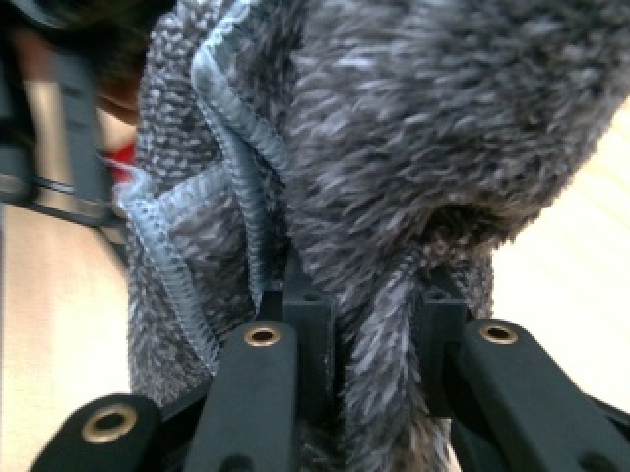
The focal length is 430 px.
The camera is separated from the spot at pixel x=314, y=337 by 7.3 centimeters.
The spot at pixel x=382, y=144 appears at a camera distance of 6.5 centimeters.
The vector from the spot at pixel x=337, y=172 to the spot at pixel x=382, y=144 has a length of 0.9 centimeters.
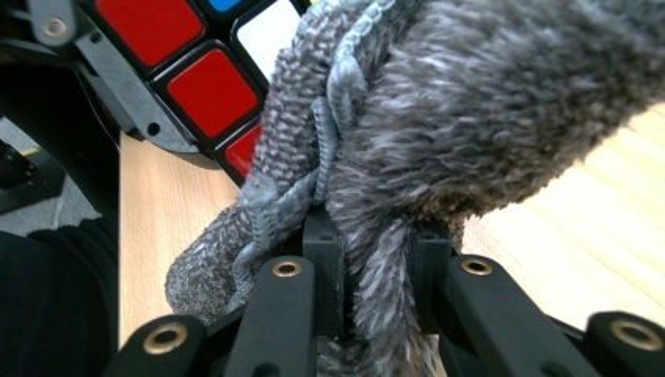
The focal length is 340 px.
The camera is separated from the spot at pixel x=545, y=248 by 16.6 centimeters.
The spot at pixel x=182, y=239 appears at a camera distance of 19.7 centimeters.
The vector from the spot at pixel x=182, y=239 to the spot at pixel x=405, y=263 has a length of 16.0 centimeters.
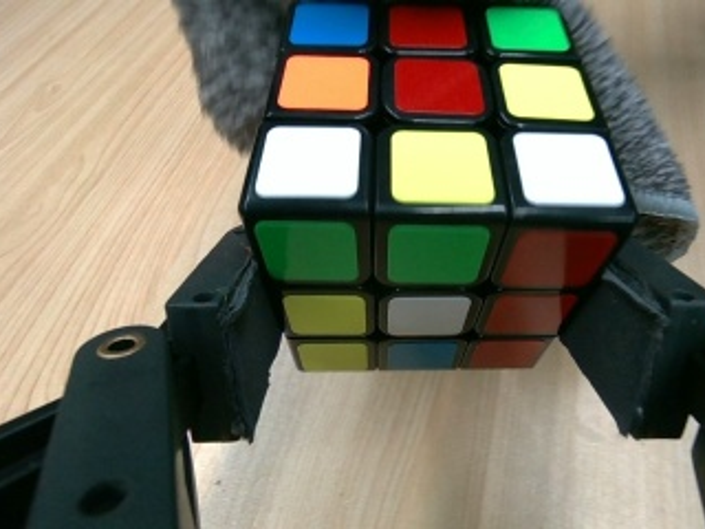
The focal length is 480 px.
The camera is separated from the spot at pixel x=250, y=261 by 8.5 centimeters.
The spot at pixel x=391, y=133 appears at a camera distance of 7.9 centimeters.
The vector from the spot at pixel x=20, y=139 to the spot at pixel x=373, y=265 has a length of 31.2 centimeters.
